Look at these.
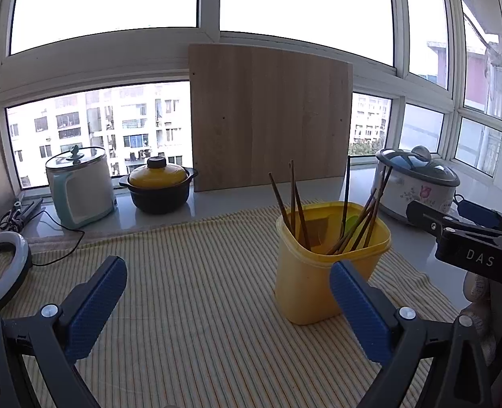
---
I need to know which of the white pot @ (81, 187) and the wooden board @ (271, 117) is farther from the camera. It's the wooden board.
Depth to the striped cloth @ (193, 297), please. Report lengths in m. Roughly 0.354 m from the viewpoint.
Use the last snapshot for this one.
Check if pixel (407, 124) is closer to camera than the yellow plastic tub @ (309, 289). No.
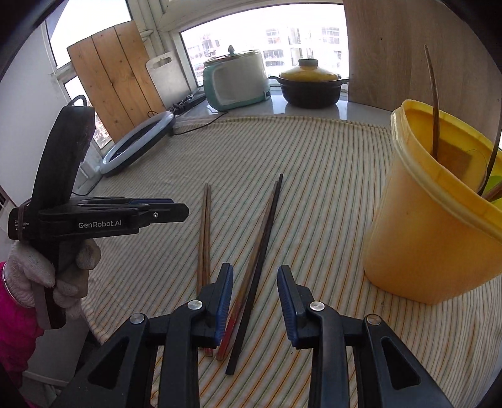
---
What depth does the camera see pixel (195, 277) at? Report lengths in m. Its depth is about 0.195 m.
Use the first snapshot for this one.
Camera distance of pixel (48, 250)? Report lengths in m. It's 0.379 m away.
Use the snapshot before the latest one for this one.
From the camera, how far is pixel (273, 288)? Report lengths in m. Approximately 0.385 m.
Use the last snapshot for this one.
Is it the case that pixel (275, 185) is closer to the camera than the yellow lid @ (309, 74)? Yes.
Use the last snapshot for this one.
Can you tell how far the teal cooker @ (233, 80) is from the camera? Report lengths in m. Close to 0.395 m.
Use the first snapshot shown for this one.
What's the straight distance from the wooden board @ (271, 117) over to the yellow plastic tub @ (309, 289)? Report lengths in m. The distance is about 0.544 m.
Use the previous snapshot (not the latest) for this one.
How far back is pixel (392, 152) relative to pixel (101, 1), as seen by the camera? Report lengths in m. It's 0.246 m deeper.
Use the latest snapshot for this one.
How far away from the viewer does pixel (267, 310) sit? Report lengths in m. The depth is 0.162 m.
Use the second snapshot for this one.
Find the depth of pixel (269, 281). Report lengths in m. Somewhere near 0.179 m.
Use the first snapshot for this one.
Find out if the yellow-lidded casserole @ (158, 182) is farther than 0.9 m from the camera No.
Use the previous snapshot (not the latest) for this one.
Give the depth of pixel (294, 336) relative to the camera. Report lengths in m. 0.303 m or so.
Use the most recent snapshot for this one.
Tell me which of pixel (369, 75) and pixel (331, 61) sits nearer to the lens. Pixel (369, 75) is closest.
